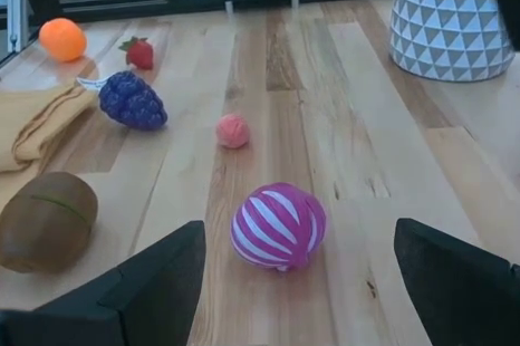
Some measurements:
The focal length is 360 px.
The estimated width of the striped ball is 5 cm.
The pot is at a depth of 33 cm.
